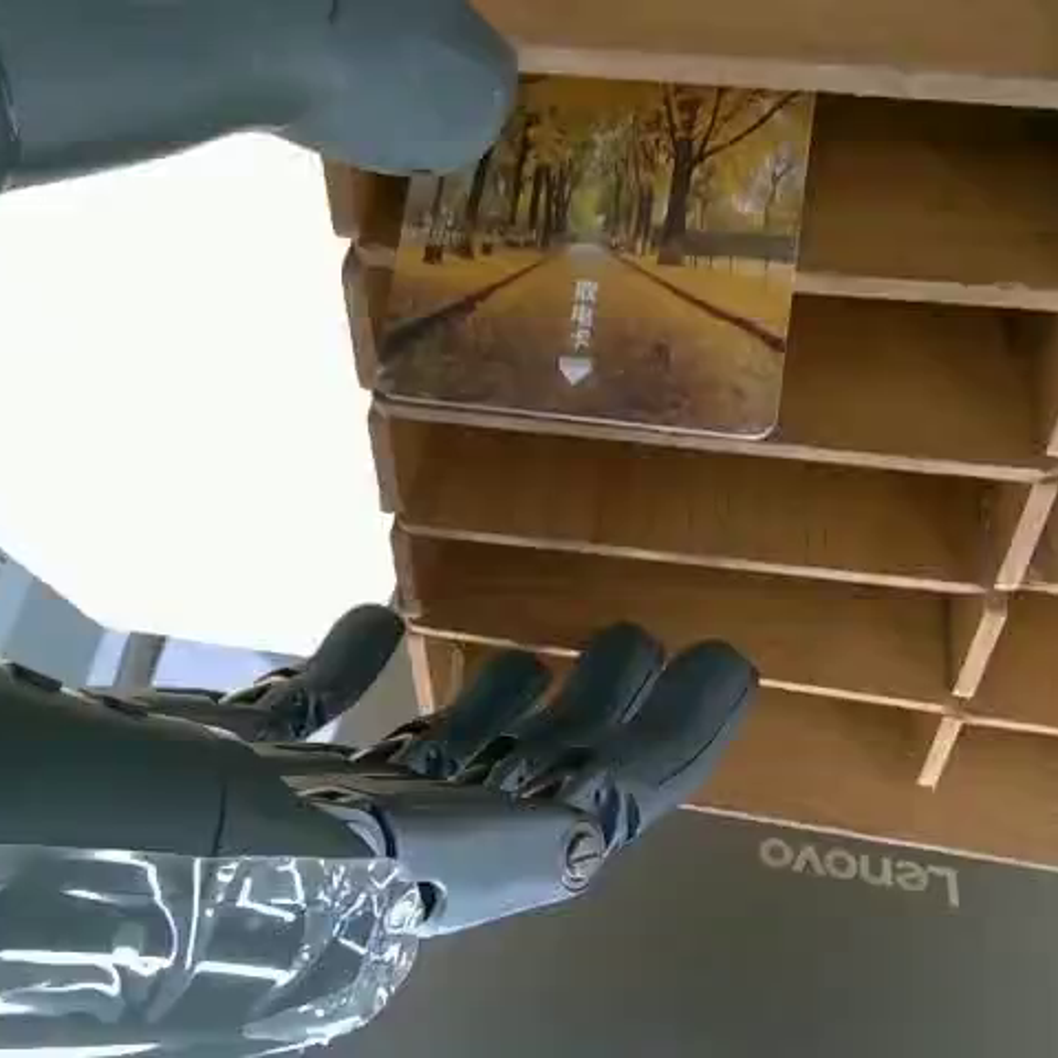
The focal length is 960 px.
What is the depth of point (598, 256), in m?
0.130
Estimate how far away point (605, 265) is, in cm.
12.9
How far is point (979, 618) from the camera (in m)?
0.157
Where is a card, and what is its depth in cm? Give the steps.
Pixel: (598, 252)
Edge pixels: (403, 226), (791, 266)
Size in the image = √((791 - 403)² + (266 - 226)²) = 390 px
True size ≈ 5.4 cm
Distance = focal length · true size / size in the image = 960 · 5.4 / 390 = 13.3 cm
